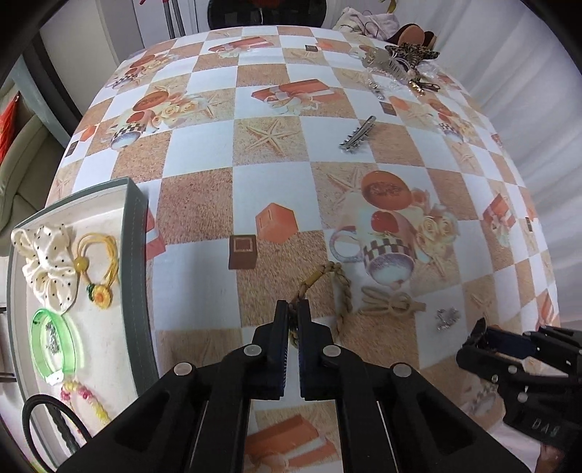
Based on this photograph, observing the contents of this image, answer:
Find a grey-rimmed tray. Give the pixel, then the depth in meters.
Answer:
(136,254), 0.132 meters

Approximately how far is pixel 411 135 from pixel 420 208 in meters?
0.103

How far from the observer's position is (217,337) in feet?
0.453

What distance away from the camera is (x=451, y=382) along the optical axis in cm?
14.1

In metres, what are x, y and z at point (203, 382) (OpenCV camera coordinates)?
(-0.032, 0.048, 0.065)

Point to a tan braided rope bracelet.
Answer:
(345,289)

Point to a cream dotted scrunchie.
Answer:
(47,265)

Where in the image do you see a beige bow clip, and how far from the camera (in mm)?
[393, 305], 156 mm

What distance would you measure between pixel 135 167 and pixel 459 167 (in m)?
0.369

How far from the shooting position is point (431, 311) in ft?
0.520

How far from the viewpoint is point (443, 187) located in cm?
19.9

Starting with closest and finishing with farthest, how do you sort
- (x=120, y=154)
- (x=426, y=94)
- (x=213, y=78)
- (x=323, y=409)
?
(x=323, y=409)
(x=120, y=154)
(x=213, y=78)
(x=426, y=94)

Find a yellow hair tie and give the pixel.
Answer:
[98, 269]

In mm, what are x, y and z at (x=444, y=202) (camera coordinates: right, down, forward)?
(158, -49, 193)

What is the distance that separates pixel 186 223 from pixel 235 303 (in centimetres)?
7.2

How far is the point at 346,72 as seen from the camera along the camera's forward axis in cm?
24.3

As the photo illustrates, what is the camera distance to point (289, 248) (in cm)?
16.2

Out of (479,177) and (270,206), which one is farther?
(479,177)

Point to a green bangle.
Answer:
[50,342]

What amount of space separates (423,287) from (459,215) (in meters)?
0.102

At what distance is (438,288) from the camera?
0.541 feet

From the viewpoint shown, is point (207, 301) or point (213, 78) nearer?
point (207, 301)

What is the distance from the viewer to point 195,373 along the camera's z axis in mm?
66
